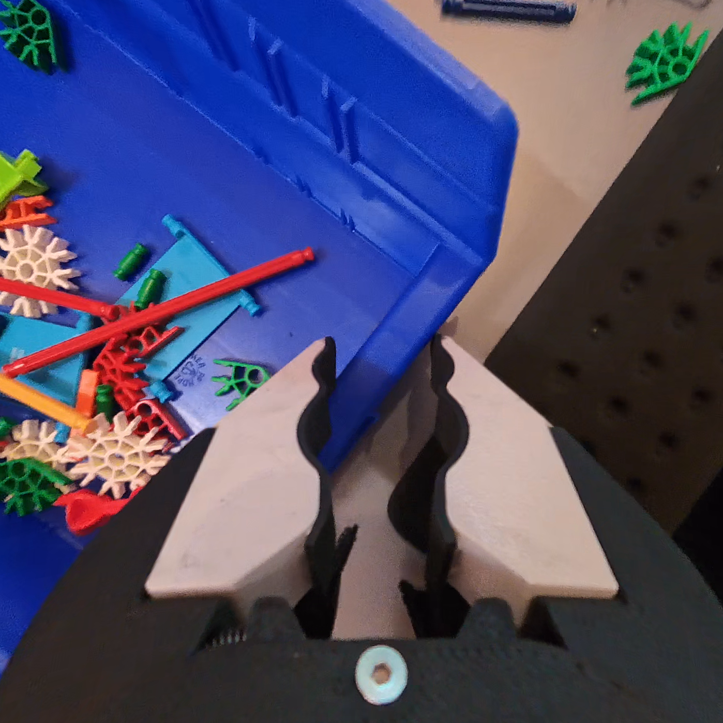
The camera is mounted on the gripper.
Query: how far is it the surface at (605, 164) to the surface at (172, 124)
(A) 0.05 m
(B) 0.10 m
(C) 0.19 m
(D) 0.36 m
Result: (C) 0.19 m
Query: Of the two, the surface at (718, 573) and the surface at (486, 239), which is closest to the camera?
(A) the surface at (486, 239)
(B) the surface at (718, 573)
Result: (A) the surface at (486, 239)
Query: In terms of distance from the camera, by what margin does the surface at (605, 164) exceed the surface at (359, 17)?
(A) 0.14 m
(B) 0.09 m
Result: (B) 0.09 m
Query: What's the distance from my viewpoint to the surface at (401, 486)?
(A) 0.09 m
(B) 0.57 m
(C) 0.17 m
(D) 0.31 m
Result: (C) 0.17 m
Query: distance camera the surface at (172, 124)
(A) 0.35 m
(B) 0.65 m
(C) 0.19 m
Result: (C) 0.19 m
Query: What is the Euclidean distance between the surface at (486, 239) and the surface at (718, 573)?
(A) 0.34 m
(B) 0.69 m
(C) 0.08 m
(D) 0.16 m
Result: (A) 0.34 m
